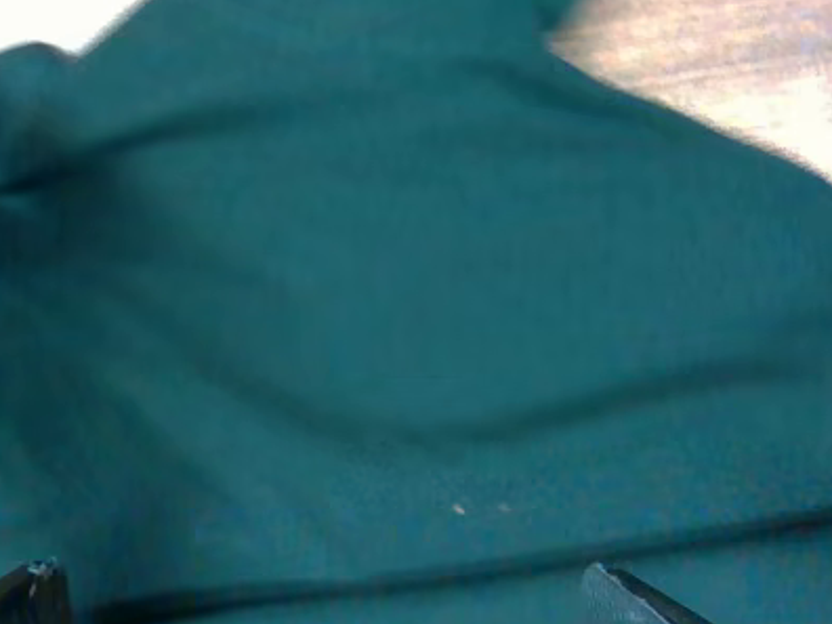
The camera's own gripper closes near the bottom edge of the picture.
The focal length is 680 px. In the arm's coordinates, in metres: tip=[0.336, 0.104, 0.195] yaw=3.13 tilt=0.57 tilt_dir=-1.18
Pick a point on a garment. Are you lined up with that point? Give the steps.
Garment: at (387, 314)
Spot straight below the gripper: (442, 472)
Gap right in the picture ≈ -0.025 m
Gap up in the picture ≈ 0.069 m
Picture right, in the arm's axes = (cos(yaw), sin(yaw)) = (cos(3.13), sin(3.13)) = (-1.000, 0.012)
Picture up, in the arm's axes = (-sin(yaw), cos(yaw)) = (-0.012, -1.000)
Move = gap right · picture right + gap up · picture up = -0.025 · (-1.000, 0.012) + 0.069 · (-0.012, -1.000) = (0.024, -0.069) m
Goal = tip + move = (0.336, 0.104) + (0.024, -0.069) = (0.360, 0.035) m
Length of the move = √(0.024² + (-0.069)²) = 0.073 m
Lined up (within 0.02 m)? 0.073 ≥ 0.02, so no
